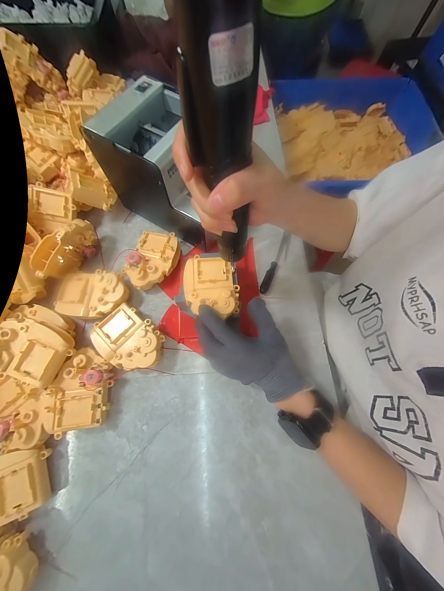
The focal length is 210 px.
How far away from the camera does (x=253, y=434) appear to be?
276 mm

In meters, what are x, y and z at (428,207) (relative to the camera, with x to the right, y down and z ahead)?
(0.205, -0.087, 0.205)

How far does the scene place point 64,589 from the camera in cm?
22.8

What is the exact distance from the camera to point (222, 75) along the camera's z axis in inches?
3.88

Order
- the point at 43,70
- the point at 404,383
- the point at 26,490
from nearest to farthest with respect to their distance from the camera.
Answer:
the point at 404,383 → the point at 26,490 → the point at 43,70

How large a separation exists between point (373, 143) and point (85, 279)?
83.0cm

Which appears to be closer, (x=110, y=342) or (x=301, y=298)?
(x=110, y=342)

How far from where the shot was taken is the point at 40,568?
227 mm

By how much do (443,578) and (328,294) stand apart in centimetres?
31.8

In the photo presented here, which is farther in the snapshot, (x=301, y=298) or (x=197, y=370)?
(x=301, y=298)

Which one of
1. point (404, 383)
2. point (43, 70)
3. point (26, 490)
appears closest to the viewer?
point (404, 383)

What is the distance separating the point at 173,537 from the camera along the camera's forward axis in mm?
242

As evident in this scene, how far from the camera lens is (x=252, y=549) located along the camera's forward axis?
239mm

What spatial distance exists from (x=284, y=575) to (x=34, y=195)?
1.968 ft

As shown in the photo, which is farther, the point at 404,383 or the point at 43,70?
the point at 43,70

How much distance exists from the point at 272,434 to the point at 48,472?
281mm

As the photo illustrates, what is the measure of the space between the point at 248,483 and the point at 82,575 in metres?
0.209

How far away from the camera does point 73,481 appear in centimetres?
26.1

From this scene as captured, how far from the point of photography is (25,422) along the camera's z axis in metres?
0.252

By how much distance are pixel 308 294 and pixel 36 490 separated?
440mm

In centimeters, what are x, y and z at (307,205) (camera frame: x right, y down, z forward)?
(8.8, -9.4, 21.4)

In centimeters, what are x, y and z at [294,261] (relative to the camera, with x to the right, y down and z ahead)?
(12.8, -6.1, 36.5)

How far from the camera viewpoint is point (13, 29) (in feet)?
1.318
